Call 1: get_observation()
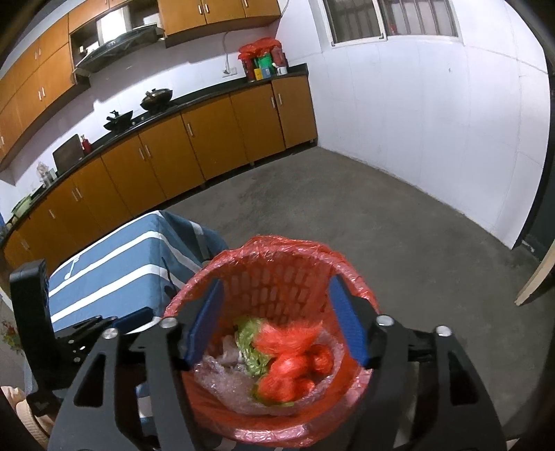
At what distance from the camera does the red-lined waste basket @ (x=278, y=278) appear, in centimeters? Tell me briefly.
Depth: 35.5 centimetres.
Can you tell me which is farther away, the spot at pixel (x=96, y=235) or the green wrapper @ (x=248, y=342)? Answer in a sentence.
The farther one is the spot at pixel (x=96, y=235).
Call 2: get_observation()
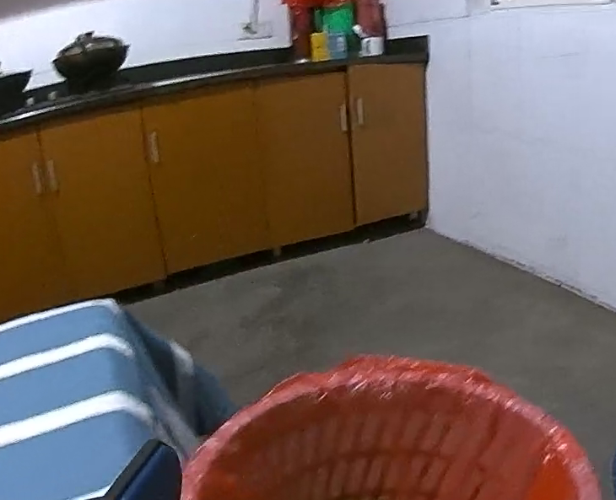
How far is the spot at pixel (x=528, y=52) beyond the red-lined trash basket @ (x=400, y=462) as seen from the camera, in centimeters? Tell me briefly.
Something like 111.4 centimetres.
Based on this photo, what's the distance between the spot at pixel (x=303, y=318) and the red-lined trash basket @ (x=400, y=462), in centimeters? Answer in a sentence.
It comes to 122.0 centimetres.
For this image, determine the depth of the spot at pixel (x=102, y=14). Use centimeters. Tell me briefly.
About 205.1 centimetres.
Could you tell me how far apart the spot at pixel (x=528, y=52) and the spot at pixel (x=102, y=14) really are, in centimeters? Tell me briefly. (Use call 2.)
About 178.5 centimetres apart.
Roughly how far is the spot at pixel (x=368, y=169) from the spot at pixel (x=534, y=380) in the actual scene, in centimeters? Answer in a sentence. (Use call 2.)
It comes to 120.8 centimetres.
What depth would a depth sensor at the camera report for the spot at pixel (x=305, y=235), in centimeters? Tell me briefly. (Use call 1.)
Roughly 109.6 centimetres.
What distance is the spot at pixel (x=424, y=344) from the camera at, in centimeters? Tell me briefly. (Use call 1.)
6.3 centimetres, roughly.
